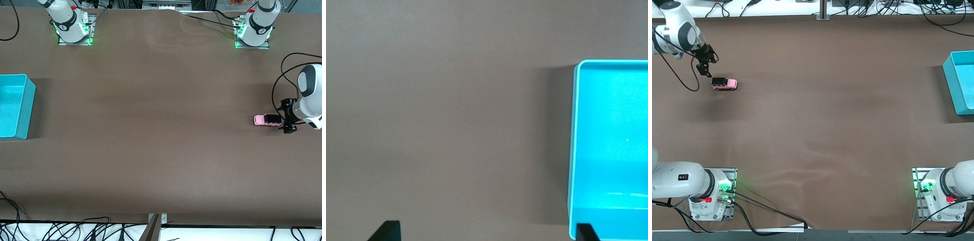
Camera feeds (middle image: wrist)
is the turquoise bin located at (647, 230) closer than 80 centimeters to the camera yes
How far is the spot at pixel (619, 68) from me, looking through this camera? Around 50.9 centimeters.
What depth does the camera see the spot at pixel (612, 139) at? I'd say 53.9 centimeters.
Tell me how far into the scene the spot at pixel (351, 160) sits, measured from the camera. Its depth is about 61.9 centimeters.
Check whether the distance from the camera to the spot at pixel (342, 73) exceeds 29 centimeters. yes
